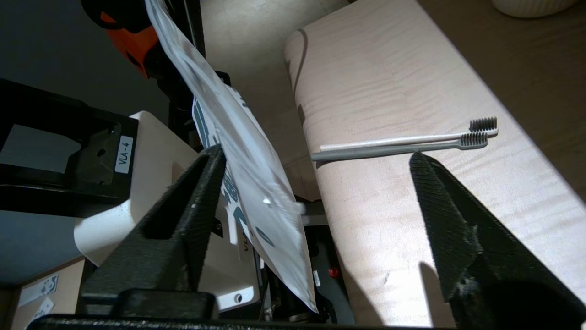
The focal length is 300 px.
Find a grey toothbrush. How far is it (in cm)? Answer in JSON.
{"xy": [473, 140], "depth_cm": 29.0}
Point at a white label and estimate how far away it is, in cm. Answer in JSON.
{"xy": [125, 147], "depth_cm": 26.6}
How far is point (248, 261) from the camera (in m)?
0.428
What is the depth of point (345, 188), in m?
0.325
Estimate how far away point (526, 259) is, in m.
0.070
